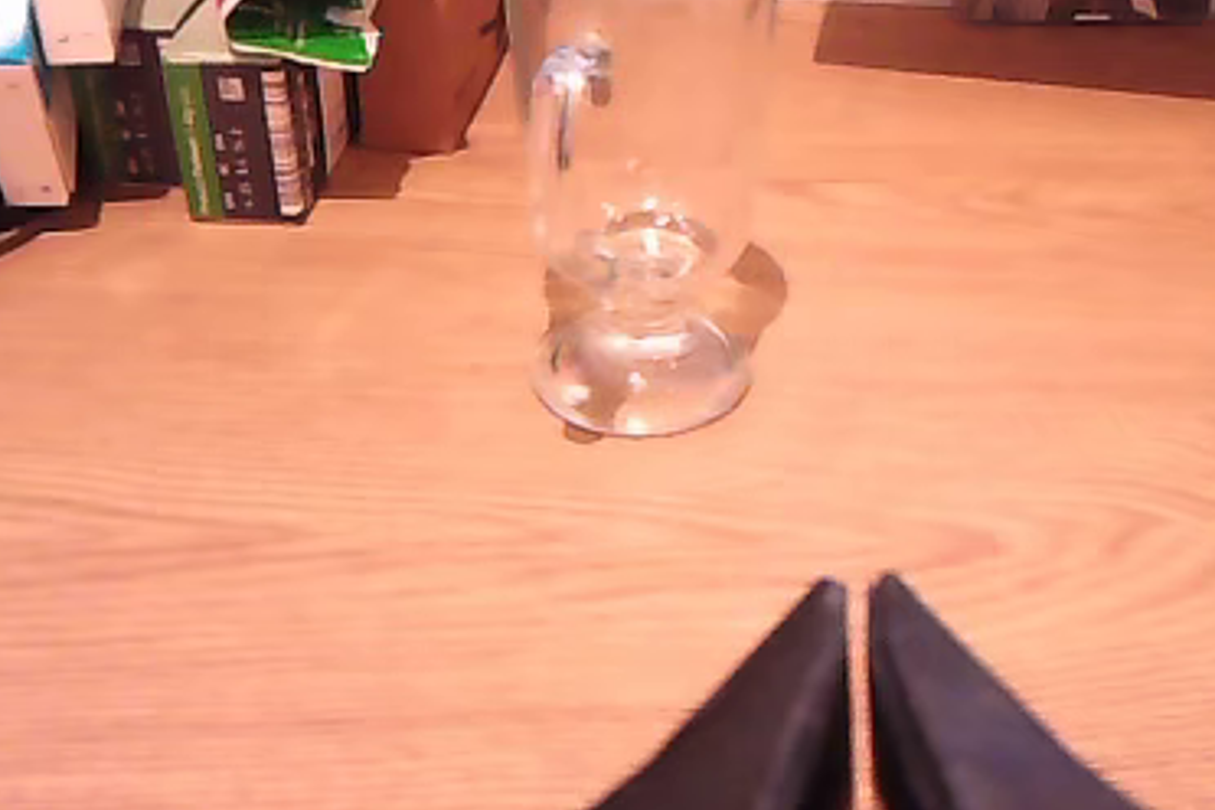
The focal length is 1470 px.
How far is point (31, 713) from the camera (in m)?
0.264
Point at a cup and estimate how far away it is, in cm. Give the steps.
Pixel: (638, 151)
Edge pixels: (529, 169), (763, 147)
Size in the image = √((763 - 529)² + (169 - 147)²) = 235 px
Actual size ≈ 5.0 cm
Distance from the camera = focal length · actual size / size in the image = 1470 · 5.0 / 235 = 31.3 cm
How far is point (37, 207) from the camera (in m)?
0.411
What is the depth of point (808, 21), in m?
0.574
